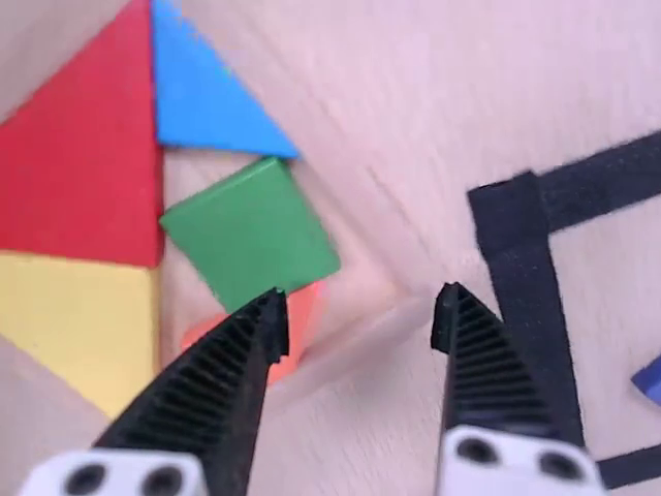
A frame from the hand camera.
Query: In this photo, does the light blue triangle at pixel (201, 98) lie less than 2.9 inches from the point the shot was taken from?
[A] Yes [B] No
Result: [B]
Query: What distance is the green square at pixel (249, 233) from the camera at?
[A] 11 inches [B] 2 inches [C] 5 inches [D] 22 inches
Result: [C]
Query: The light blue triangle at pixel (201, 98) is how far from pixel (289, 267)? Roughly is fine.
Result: 2 inches
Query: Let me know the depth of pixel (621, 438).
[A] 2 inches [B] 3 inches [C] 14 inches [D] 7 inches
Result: [D]
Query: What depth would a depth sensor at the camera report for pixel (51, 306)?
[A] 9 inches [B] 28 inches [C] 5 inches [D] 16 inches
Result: [C]
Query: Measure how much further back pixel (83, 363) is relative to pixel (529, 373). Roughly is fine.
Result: 2 inches
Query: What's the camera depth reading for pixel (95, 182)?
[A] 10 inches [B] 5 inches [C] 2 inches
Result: [B]
